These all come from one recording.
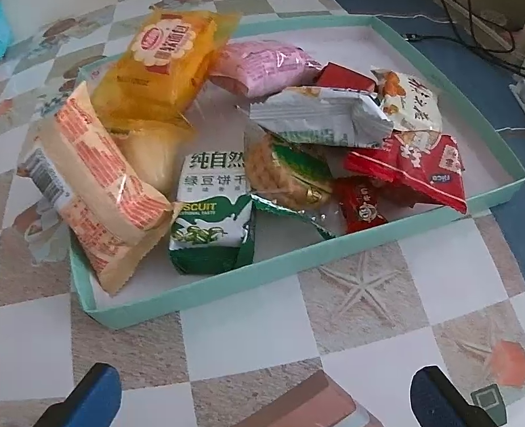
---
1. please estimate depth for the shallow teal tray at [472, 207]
197mm
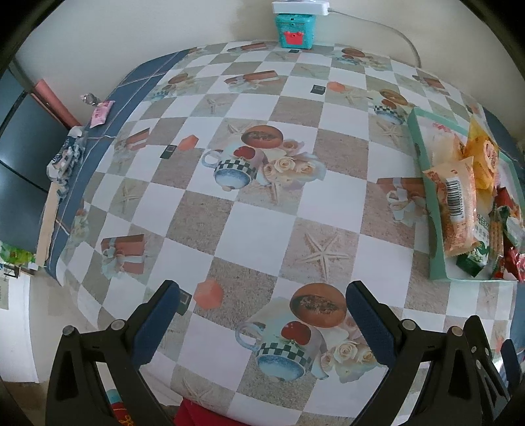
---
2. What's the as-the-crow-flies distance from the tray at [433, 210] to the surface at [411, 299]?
93mm
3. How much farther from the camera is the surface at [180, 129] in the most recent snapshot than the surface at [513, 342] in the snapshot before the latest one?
102mm
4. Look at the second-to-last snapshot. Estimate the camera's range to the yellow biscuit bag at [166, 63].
173mm
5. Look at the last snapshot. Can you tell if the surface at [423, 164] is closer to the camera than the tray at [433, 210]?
no
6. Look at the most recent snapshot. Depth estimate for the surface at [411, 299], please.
147mm
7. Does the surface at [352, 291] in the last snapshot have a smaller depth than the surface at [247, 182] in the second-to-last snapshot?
yes
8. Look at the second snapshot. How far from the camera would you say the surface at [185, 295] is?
183mm
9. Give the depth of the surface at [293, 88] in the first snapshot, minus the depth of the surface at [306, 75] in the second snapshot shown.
-99mm
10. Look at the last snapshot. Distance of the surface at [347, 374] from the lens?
135mm
